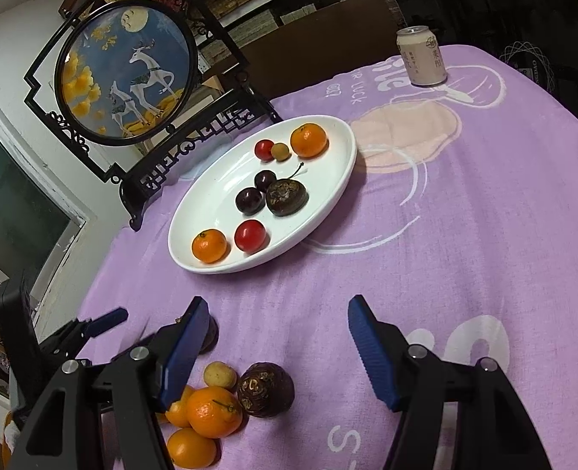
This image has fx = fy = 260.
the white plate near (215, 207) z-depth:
36 centimetres.
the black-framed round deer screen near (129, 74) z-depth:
36 centimetres.
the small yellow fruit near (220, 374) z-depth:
17 centimetres.
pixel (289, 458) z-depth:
13 centimetres.
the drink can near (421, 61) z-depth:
28 centimetres.
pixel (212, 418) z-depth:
14 centimetres.
